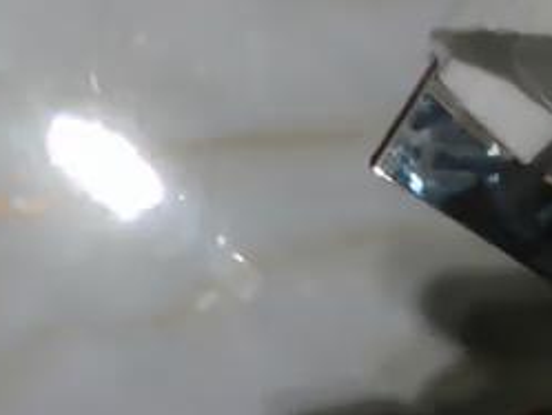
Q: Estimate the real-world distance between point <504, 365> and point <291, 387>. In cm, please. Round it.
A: Looks like 8 centimeters.
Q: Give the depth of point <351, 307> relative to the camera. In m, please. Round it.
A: It's roughly 0.37 meters from the lens.
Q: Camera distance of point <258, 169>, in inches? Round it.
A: Approximately 15 inches.
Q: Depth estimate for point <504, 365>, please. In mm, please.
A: 376 millimeters from the camera.
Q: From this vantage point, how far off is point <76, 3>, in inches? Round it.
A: Somewhere near 15 inches.
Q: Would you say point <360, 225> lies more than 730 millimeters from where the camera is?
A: No.
